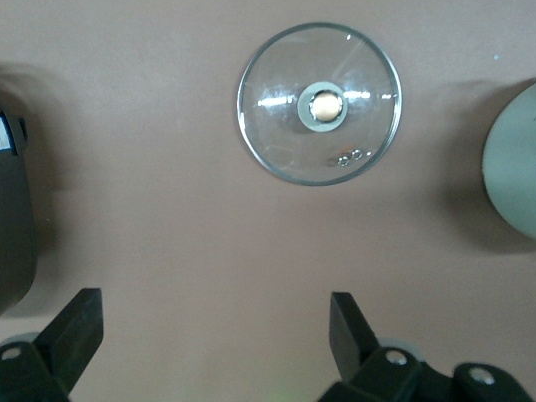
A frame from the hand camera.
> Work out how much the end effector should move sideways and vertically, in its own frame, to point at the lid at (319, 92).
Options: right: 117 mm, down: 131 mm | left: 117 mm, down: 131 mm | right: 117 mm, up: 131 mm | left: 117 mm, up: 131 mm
right: 117 mm, up: 131 mm
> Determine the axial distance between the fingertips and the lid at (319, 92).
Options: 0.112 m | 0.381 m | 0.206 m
0.381 m
